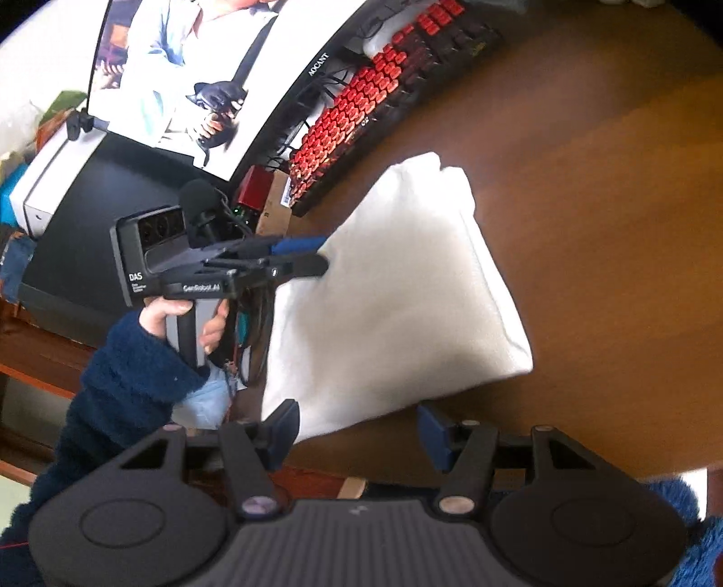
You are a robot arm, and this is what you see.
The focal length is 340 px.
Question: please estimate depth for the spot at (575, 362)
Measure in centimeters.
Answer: I'd estimate 11.7 cm.

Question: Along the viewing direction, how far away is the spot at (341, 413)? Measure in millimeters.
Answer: That's 218 mm.

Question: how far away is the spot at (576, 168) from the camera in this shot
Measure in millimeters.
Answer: Approximately 134 mm.

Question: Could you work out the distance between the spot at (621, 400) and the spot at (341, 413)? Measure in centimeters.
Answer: Somewhere around 16.7 cm.

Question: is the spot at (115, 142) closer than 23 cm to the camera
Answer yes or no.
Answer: No.

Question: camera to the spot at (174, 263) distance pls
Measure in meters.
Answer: 0.278 m.

